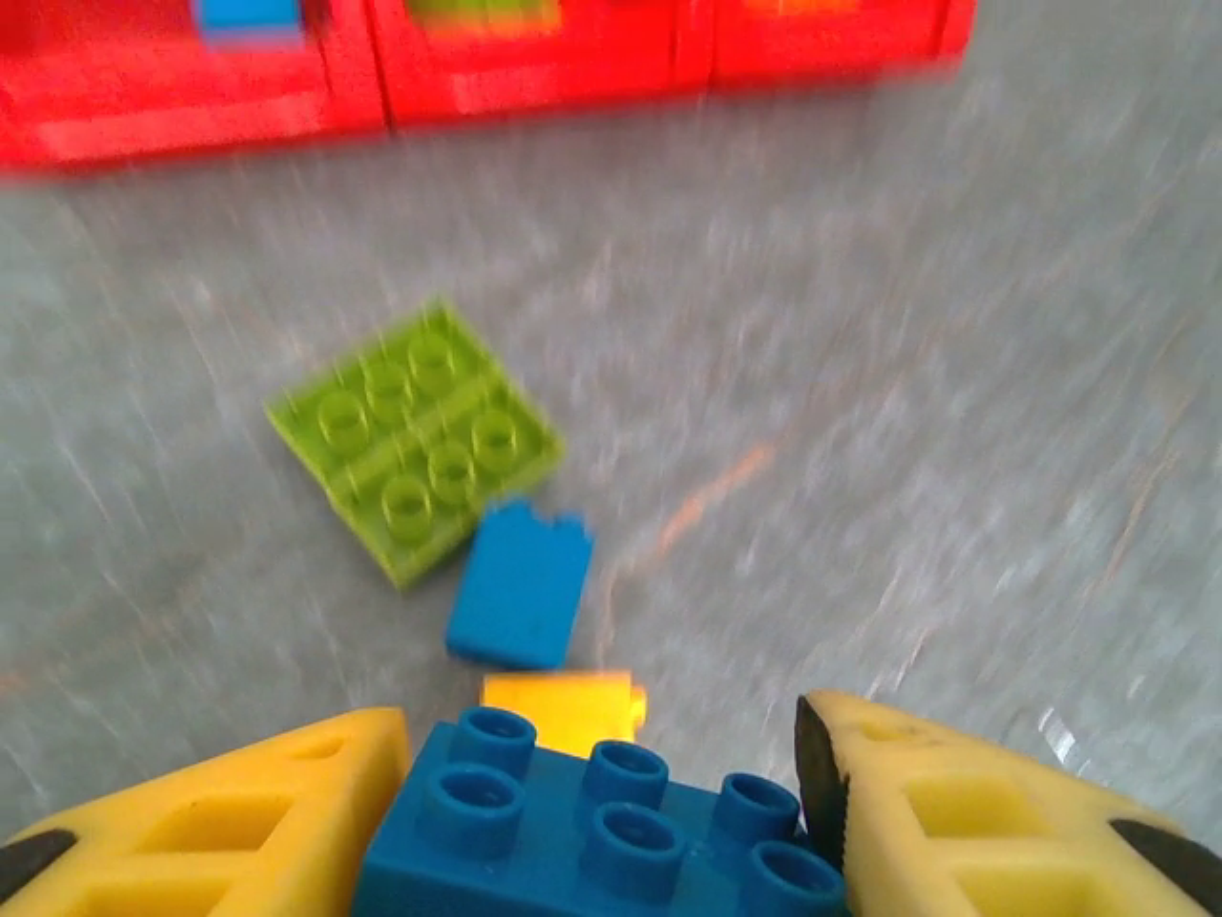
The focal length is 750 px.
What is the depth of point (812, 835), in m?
0.09
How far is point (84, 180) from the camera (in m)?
0.25
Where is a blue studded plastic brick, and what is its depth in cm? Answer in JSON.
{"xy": [503, 826], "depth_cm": 6.5}
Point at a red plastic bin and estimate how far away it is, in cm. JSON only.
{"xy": [107, 81], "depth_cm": 21.8}
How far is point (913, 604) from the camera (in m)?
0.26
